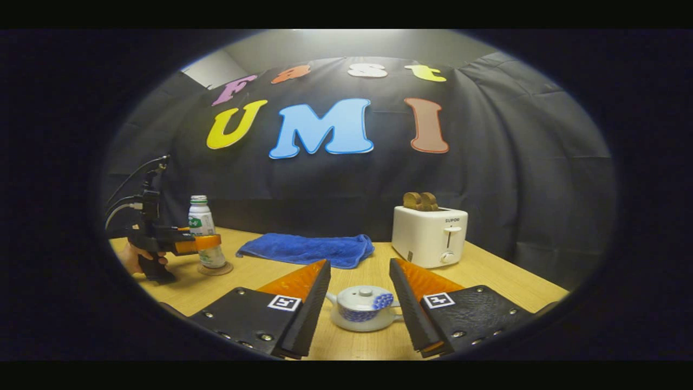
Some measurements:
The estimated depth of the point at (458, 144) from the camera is 0.442 metres.
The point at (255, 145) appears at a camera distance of 0.476 metres.
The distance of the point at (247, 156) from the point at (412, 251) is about 0.623 metres.
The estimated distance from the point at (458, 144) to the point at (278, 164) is 0.645 metres.
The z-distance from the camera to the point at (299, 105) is 0.448 metres.
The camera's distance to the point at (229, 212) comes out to 0.541 metres.
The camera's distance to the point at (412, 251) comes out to 0.342 metres.
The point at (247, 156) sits 0.484 metres from the camera.
